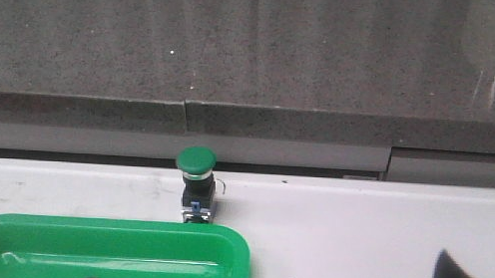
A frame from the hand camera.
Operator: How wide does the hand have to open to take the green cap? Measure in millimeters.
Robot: That'd be about 37 mm.
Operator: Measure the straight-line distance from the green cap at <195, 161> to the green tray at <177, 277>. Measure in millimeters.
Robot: Just about 109 mm.
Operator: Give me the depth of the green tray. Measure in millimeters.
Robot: Its depth is about 451 mm.
